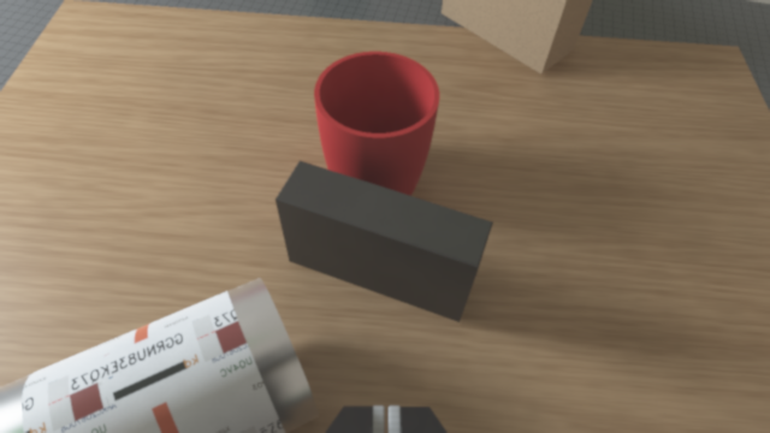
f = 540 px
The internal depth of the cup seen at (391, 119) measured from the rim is 0.061 m.
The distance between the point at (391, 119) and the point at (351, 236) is 0.108 m.
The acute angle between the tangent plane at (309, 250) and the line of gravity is 0 degrees.
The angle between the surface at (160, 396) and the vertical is 73 degrees.
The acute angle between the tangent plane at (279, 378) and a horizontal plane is 39 degrees.
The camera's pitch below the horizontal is 55 degrees.
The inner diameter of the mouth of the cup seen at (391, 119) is 0.060 m.
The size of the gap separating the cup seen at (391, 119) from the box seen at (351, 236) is 0.017 m.
